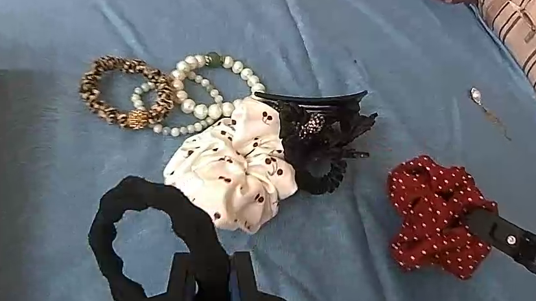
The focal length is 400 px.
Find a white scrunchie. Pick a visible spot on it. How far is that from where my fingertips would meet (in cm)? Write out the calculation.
Where the fingertips would meet: pixel (212, 264), depth: about 13.1 cm
White scrunchie: pixel (232, 169), depth: about 21.2 cm
Ahead = object depth - fingertip depth = 21.2 - 13.1 = 8.1 cm
Right of the fingertips: about 1.0 cm
Down from the fingertips: about -3.0 cm
Total distance = sqrt(ahead^2 + right^2 + down^2) = sqrt(8.1^2 + 1.0^2 + (-3.0)^2) = 8.7 cm
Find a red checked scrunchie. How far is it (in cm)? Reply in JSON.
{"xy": [430, 195], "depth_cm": 23.9}
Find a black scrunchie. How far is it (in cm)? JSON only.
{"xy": [135, 195], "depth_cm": 12.2}
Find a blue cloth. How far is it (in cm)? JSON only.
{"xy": [59, 0], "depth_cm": 29.9}
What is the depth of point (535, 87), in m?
0.478
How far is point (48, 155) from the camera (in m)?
0.221
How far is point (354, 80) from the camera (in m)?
0.345
